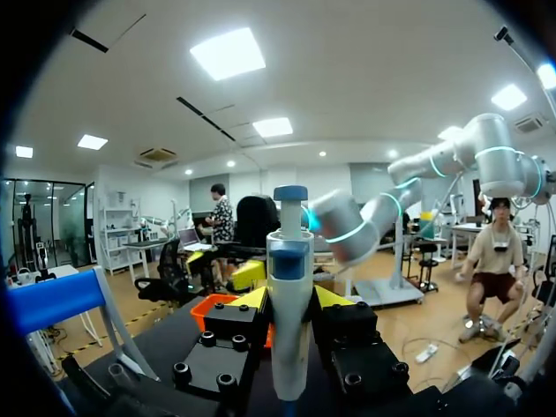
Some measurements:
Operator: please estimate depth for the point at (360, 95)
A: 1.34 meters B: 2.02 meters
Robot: B
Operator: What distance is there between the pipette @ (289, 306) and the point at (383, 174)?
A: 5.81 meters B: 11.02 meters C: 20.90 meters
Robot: A
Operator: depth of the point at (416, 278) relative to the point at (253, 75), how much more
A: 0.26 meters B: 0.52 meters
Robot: B
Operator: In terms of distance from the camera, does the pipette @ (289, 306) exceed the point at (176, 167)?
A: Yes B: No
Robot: B
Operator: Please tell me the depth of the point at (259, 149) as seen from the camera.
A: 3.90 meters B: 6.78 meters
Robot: A
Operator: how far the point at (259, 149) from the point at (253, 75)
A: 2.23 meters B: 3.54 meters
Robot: A
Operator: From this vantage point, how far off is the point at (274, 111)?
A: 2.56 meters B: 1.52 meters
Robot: A
